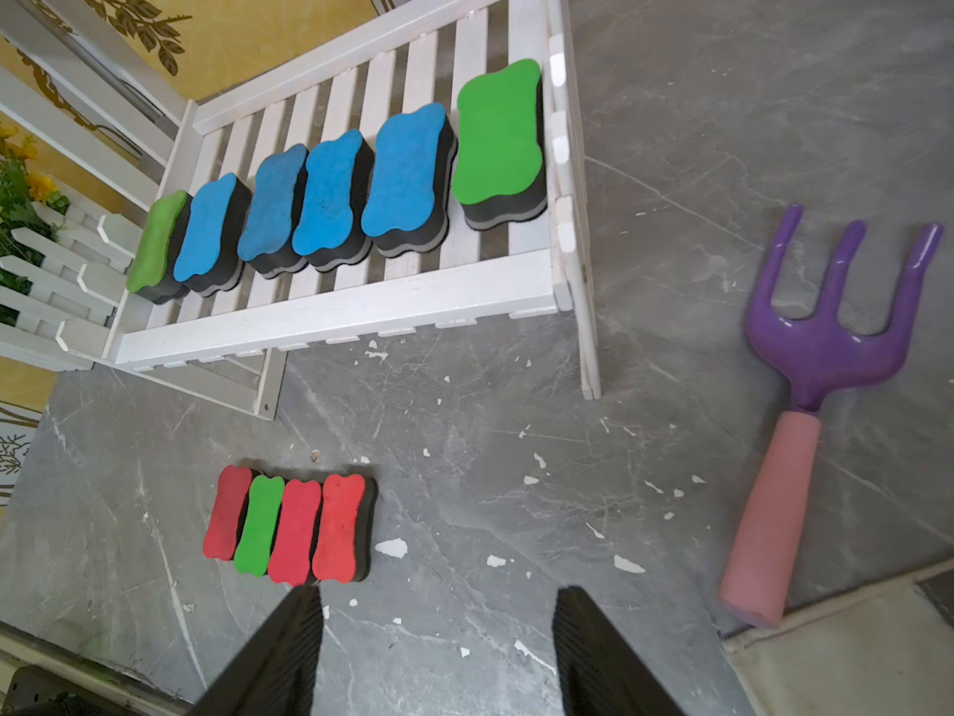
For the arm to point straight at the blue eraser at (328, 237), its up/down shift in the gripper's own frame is 0.051 meters up.
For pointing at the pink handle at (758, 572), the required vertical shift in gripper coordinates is down.
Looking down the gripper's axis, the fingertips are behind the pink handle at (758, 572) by 0.079 meters.
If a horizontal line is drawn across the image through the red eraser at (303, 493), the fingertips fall below it.
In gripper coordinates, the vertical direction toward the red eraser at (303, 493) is down.
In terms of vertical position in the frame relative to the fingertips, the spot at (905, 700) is further down.
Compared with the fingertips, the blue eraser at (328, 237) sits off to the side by 0.053 meters to the left.
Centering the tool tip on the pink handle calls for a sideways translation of 0.160 meters to the right.
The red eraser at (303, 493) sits 0.254 meters from the gripper's fingertips.
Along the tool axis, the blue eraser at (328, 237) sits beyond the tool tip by 0.153 meters.
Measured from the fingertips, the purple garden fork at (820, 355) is 0.264 meters away.
